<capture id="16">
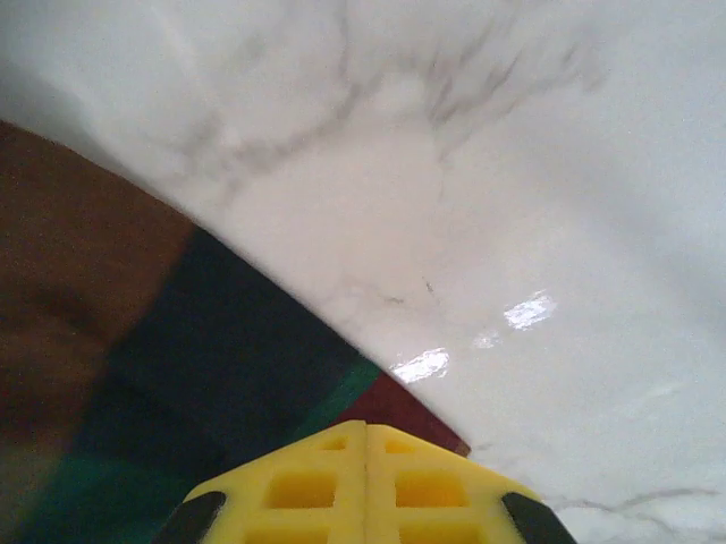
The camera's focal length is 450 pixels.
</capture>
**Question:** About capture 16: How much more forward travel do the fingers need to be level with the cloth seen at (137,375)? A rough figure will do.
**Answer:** 41 millimetres

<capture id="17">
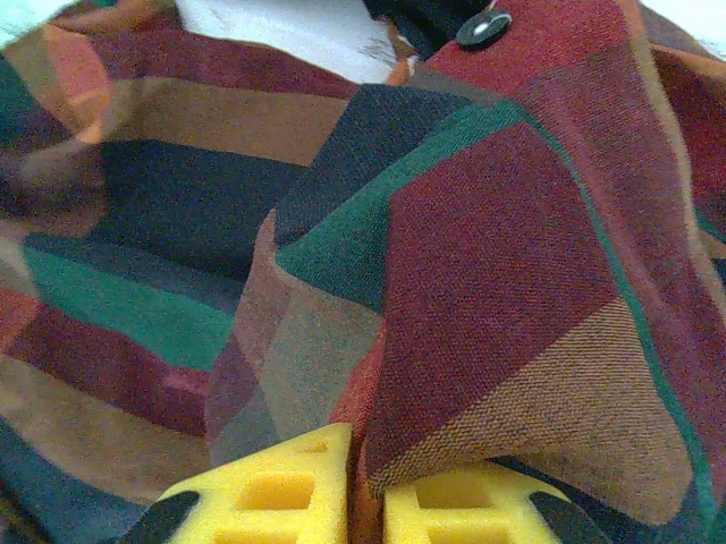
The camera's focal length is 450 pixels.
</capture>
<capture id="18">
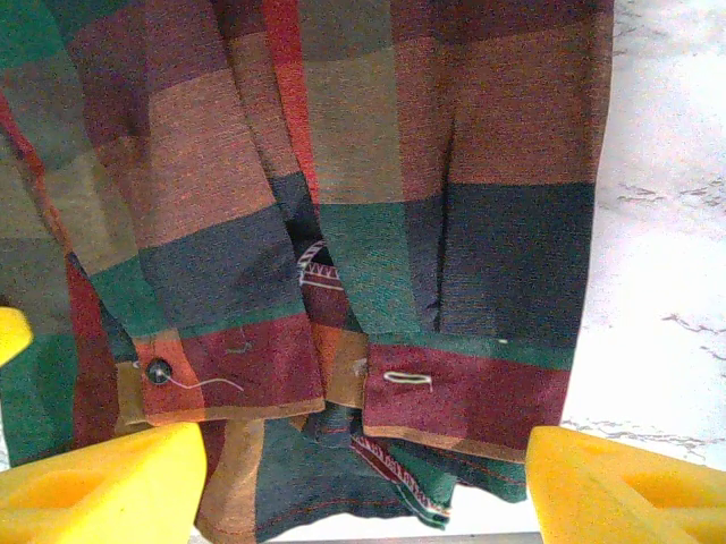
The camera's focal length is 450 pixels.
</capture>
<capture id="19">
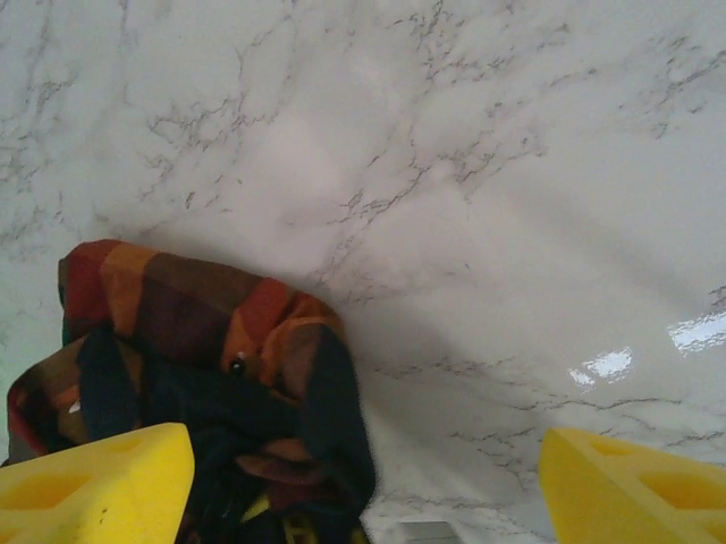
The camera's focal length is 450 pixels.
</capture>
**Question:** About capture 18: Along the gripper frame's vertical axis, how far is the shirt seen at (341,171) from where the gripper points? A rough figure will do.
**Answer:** Up 39 millimetres

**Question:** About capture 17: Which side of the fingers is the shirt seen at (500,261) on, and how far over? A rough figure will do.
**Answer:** Right 22 millimetres

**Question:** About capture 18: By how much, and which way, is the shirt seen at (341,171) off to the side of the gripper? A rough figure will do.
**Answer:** Left 9 millimetres

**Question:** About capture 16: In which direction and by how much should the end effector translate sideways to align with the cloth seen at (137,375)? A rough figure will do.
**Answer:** Left 70 millimetres

